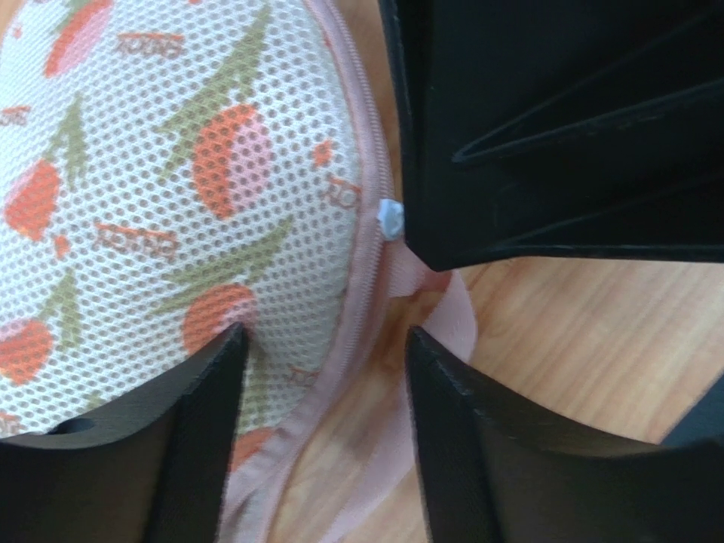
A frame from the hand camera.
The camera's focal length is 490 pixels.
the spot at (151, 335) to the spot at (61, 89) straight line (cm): 7.8
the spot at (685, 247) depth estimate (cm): 6.9
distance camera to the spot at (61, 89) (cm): 13.8
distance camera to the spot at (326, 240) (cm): 13.0
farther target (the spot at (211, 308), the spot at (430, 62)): spot at (211, 308)
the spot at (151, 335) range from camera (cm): 13.6
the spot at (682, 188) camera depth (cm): 7.2
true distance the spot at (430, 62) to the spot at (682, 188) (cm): 4.1
